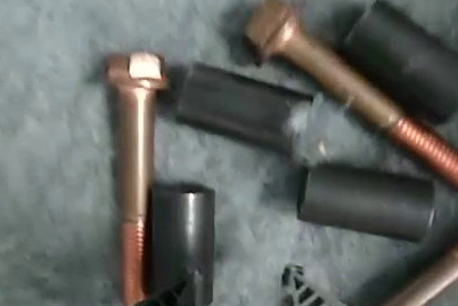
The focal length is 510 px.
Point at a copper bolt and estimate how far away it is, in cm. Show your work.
Position in the image: (276, 33)
Opposite edges: (255, 12), (454, 185)
Size in the image = √((454 - 255)² + (185 - 12)²) = 264 px
Actual size ≈ 7.0 cm
Distance = focal length · actual size / size in the image = 510 · 7.0 / 264 = 13.5 cm
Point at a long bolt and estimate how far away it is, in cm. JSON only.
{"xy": [137, 75], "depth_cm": 13.7}
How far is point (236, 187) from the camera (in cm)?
15.1
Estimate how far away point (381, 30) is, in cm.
12.9
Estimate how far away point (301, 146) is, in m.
0.147
